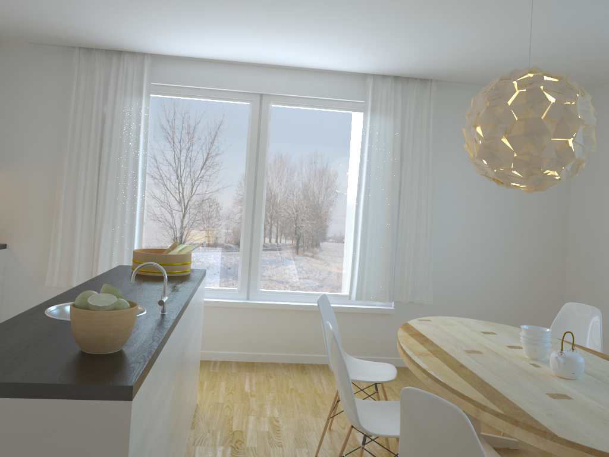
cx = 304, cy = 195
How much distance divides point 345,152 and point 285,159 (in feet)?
1.90

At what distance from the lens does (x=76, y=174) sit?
4.61 meters

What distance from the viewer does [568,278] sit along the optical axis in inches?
201

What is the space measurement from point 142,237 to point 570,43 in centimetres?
373

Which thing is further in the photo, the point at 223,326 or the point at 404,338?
the point at 223,326

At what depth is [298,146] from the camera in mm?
4970

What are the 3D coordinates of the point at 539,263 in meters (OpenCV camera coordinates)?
(2.28, 0.66, 5.11)

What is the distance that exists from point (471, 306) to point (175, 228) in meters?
2.89

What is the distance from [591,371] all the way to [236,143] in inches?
133

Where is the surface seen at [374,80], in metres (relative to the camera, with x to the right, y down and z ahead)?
(0.65, -1.08, 4.93)

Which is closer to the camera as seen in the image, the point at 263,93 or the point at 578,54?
the point at 578,54

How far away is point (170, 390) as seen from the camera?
2178 mm

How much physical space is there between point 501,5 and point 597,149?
236cm

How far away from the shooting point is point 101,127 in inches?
183

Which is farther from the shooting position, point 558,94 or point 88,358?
point 558,94

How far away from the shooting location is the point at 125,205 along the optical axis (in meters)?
4.60

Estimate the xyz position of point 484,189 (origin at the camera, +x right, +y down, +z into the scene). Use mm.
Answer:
(1730, -55, 5060)

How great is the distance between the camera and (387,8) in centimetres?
326

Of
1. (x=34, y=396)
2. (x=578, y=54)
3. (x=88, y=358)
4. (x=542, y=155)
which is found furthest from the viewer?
(x=578, y=54)

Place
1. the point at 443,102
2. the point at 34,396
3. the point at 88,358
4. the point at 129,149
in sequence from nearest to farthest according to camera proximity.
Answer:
the point at 34,396
the point at 88,358
the point at 129,149
the point at 443,102

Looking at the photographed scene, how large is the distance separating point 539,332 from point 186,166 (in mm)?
3294

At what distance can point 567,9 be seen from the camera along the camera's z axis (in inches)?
122

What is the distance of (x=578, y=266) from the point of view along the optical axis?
4.95 meters
